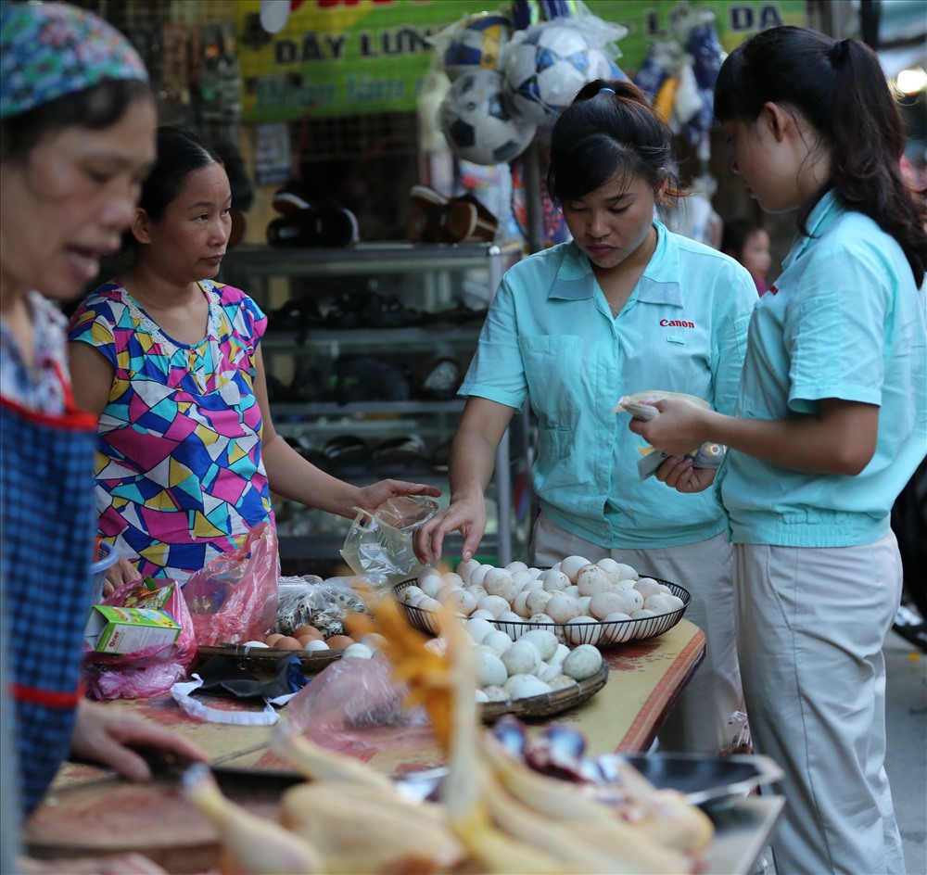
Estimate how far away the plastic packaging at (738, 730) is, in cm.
269.9
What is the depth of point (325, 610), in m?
2.28
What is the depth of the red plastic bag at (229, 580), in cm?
226.8
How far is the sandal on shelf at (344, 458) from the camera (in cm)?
500.0
